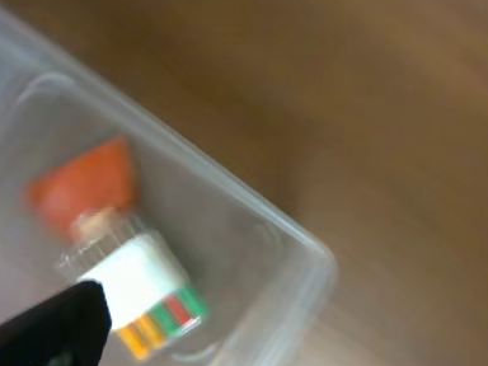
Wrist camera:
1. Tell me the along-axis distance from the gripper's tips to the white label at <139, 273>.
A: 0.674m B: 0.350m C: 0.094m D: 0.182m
D
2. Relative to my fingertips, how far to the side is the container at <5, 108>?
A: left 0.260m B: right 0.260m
A
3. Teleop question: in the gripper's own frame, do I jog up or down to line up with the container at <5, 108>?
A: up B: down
B
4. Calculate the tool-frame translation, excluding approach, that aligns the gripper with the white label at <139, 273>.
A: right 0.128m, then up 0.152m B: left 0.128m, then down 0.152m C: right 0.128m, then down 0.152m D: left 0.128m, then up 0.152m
B
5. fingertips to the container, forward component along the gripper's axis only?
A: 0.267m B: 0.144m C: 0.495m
A
